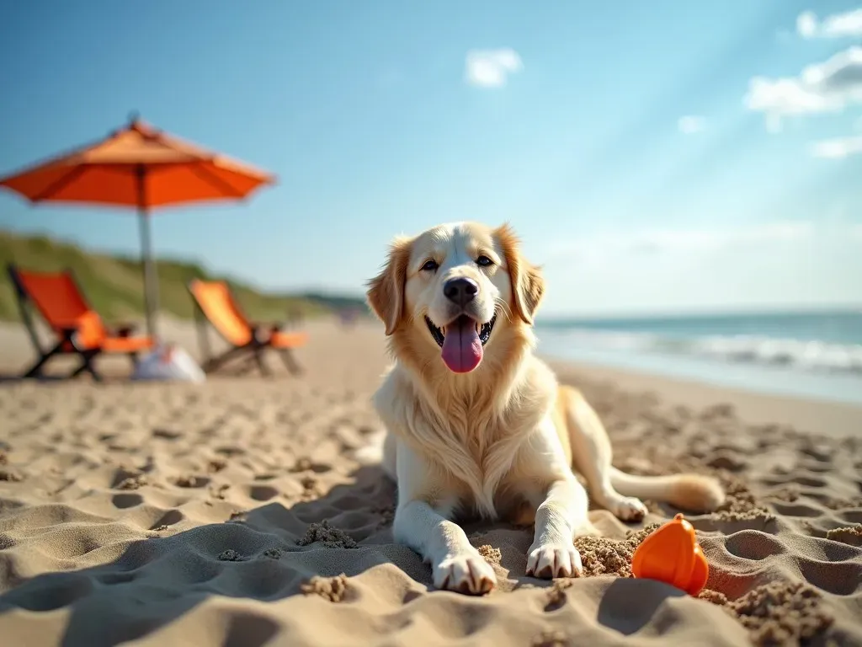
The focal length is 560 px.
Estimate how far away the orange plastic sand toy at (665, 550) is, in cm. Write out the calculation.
Endpoints: (680, 513), (680, 589)
Real span ≈ 26.8 cm
Apparent span = 589 - 513 = 76 px
Distance = focal length * real span / apparent span = 560 * 26.8 / 76 = 197.5 cm
